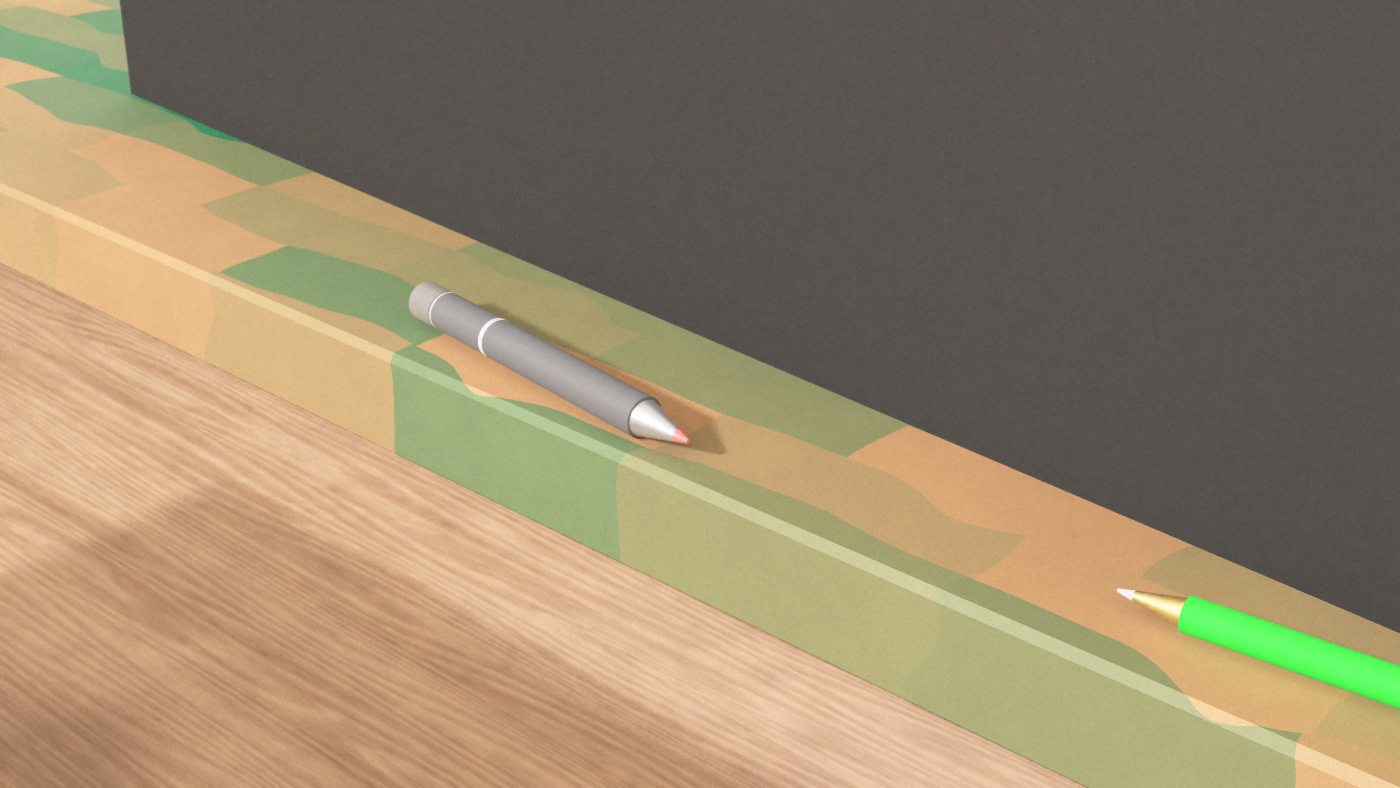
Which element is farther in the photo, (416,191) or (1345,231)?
(416,191)

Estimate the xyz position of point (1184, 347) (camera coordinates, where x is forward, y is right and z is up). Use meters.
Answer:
(0.370, 0.098, 0.009)

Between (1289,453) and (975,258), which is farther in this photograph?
(975,258)

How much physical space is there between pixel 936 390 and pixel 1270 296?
0.302ft

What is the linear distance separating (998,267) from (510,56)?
170mm

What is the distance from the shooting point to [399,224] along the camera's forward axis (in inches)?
21.76

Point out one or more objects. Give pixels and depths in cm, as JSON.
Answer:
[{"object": "pen", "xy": [544, 364], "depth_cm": 44.1}]

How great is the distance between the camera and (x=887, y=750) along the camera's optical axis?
5.584 ft

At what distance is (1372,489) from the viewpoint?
1.143 feet

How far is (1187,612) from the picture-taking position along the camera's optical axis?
0.348 metres

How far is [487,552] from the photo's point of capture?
2.021m

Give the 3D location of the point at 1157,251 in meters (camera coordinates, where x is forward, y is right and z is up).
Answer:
(0.368, 0.092, 0.029)

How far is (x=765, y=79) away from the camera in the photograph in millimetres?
434

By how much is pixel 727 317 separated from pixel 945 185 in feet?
0.280

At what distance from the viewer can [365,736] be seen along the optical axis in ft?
5.618

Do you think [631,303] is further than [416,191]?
No

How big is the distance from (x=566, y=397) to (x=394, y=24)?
16.1 cm

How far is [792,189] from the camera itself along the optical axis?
17.26 inches
